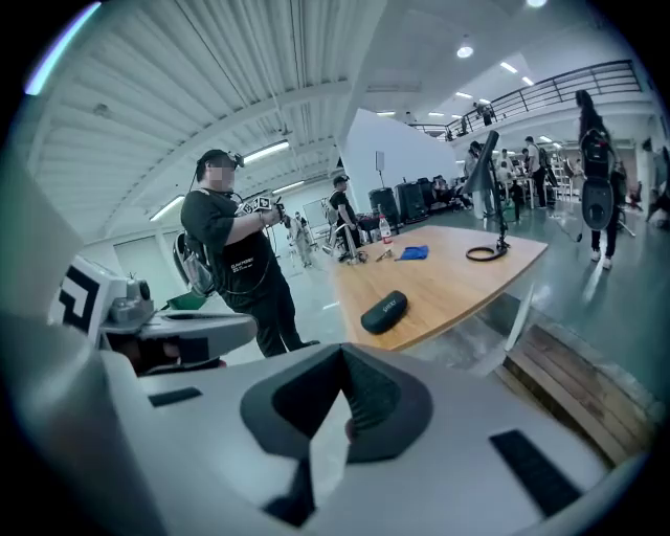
Q: I need to know which is nearer the camera, the spot at (445, 211) or the spot at (364, 320).
A: The spot at (364, 320).
Q: The spot at (283, 153) or the spot at (414, 197), which one's closer?
A: The spot at (283, 153).
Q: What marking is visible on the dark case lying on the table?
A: Small light-coloured lettering
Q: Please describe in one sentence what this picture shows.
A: A wide-angle view of a large indoor workspace shows a wooden table holding a few items, a person in dark clothing standing beside it, and other people in the background.
Q: I'd like the distance from the camera to the case at (384, 311). Roughly is fine.
A: About 0.4 m.
Q: Measure the case at (384, 311) to the spot at (448, 194), straight line. Roughly is fine.
A: About 5.2 m.
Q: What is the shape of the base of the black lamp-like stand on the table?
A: A round ring
